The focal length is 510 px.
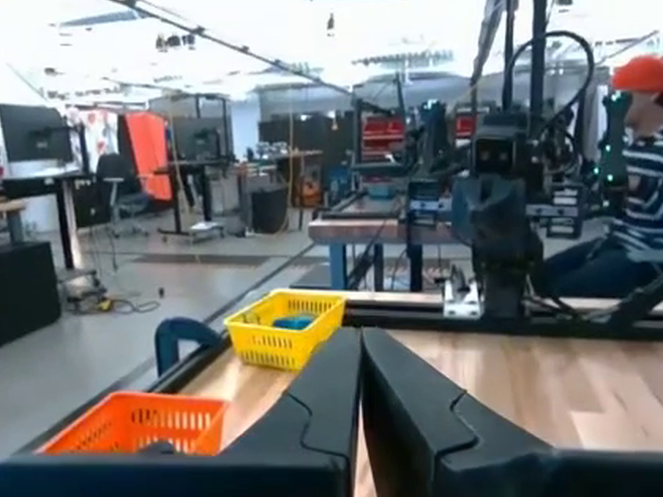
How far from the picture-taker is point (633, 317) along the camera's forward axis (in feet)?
2.19

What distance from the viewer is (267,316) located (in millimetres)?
711

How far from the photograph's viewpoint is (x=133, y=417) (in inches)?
17.16

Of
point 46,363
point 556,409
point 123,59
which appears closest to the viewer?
point 556,409

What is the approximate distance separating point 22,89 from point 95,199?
120.7 centimetres

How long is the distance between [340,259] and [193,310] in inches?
82.65

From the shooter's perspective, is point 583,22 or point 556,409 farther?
point 583,22

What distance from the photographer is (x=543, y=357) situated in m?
0.63

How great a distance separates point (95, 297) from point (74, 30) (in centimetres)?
270.3

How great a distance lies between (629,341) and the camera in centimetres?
66.0

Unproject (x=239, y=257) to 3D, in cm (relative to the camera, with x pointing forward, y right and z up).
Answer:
(515.9, -93.9, -9.9)

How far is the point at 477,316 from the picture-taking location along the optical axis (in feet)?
2.34

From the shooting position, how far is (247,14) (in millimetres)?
4677

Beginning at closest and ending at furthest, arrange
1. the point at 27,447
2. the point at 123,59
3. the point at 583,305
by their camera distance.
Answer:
the point at 583,305, the point at 27,447, the point at 123,59

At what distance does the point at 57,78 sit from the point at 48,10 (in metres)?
0.61

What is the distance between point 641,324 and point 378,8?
14.983ft

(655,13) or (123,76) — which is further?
(123,76)

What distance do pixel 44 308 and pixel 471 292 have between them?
340.5cm

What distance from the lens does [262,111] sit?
5396 millimetres

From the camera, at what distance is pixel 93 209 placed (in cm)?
526.6

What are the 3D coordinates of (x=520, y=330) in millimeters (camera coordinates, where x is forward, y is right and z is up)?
(699, 256, -112)

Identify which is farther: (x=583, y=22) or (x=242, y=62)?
(x=242, y=62)

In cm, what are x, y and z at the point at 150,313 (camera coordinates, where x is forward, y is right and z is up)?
(366.1, -131.6, -47.2)
